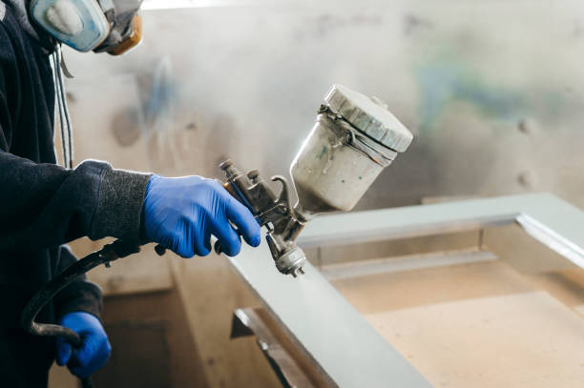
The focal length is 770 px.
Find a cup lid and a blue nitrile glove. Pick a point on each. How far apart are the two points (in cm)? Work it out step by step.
Cup lid: pixel (368, 117), depth ≈ 79.0 cm
Blue nitrile glove: pixel (196, 216), depth ≈ 77.3 cm
Gap across the image ≈ 20.3 cm
Depth gap = 79.0 − 77.3 = 1.7 cm
Total distance = √(gap across the image² + depth gap²) = √(20.3² + 1.7²) = 20.4 cm
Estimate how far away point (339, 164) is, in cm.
80.4
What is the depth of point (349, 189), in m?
0.811
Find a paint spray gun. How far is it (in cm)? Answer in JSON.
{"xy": [322, 171], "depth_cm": 80.9}
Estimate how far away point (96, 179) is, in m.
0.749
